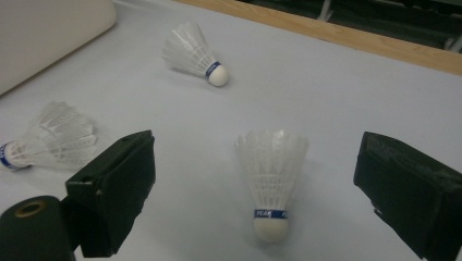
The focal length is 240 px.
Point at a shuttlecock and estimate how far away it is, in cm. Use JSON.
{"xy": [271, 179], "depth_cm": 18.2}
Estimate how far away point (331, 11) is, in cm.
162.2
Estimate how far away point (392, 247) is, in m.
0.186
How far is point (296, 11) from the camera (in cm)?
172.6
